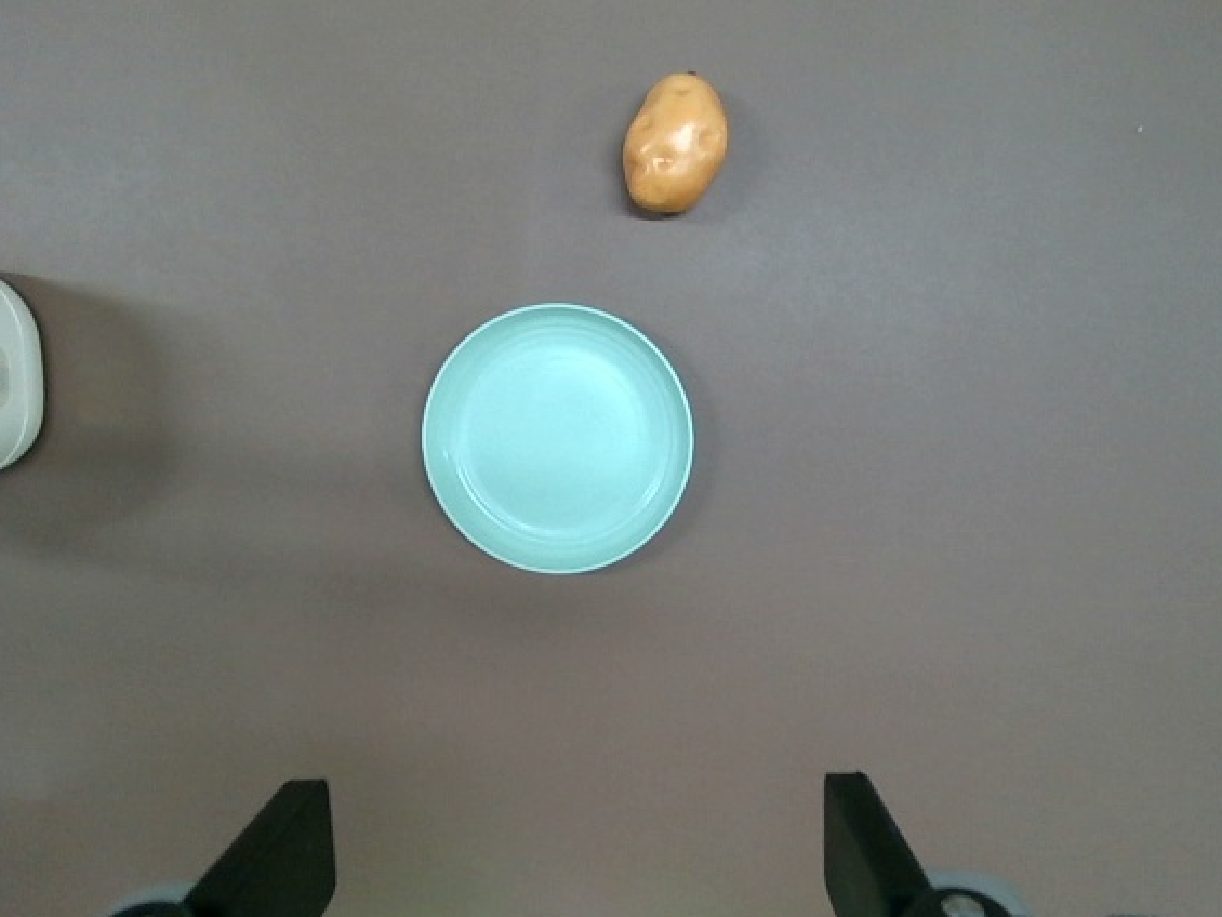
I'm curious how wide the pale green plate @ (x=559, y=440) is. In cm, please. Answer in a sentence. I'd put it at 20 cm.
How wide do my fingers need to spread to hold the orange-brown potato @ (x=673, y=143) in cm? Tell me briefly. Just about 7 cm.
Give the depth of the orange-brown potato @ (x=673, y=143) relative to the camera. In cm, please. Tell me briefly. Maybe 55 cm.
